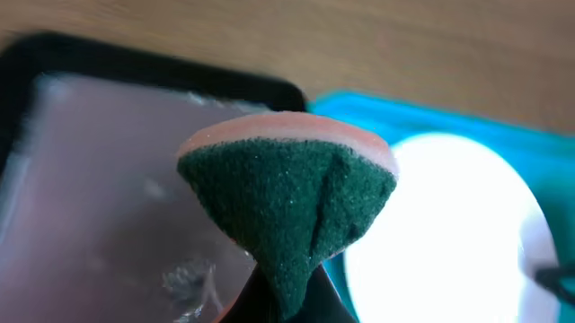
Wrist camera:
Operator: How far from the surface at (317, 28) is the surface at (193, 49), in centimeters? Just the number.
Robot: 10.8
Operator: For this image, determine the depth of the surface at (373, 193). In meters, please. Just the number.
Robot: 0.072
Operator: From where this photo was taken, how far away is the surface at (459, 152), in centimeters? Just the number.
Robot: 24.5
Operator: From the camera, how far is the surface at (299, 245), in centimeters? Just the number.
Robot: 6.8
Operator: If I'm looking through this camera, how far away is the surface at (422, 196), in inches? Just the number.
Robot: 9.5
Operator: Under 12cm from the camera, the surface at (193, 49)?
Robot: No
